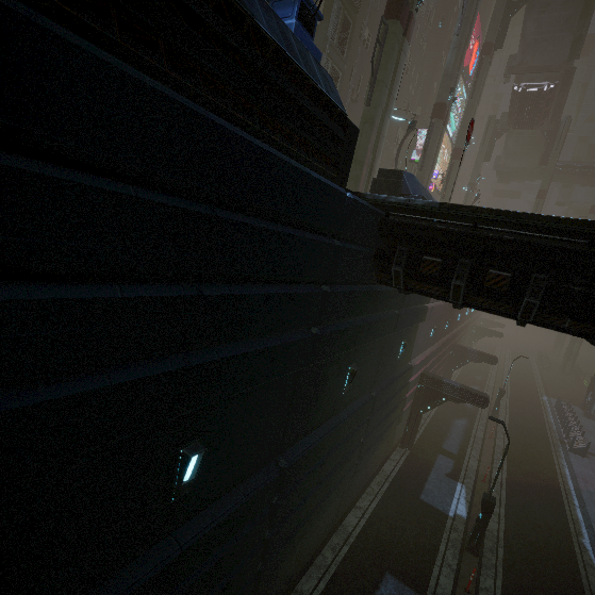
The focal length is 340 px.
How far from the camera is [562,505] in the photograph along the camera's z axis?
18835 millimetres

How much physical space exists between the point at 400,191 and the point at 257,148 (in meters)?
9.74

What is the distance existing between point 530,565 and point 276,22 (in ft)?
66.2

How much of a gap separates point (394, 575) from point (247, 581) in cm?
735

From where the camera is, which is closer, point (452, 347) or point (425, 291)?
point (425, 291)

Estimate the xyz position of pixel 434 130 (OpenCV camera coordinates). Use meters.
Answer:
(9.73, -11.86, 24.42)

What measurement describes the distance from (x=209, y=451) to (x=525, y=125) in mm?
47510

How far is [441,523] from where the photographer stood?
15.4 m

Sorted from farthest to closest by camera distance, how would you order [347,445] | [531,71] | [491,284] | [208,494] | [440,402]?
[531,71] → [440,402] → [347,445] → [491,284] → [208,494]

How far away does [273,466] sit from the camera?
7449 millimetres

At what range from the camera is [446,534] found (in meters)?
14.7

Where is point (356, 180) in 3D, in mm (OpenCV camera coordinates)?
(2794, -5611, 16400)

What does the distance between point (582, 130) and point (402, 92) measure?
37.8 m

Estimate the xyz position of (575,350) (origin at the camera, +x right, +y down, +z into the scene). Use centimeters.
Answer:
(4013, 770, 5009)

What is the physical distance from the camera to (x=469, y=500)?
1740cm

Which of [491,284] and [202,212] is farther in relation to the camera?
[491,284]

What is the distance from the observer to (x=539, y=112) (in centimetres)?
3670

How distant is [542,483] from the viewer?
20478 millimetres

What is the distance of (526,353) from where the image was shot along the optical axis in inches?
2394

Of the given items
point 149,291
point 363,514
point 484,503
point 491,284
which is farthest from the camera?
point 363,514

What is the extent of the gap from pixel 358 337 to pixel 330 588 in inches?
345

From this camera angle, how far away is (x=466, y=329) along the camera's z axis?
3991 centimetres

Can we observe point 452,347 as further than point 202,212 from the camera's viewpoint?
Yes
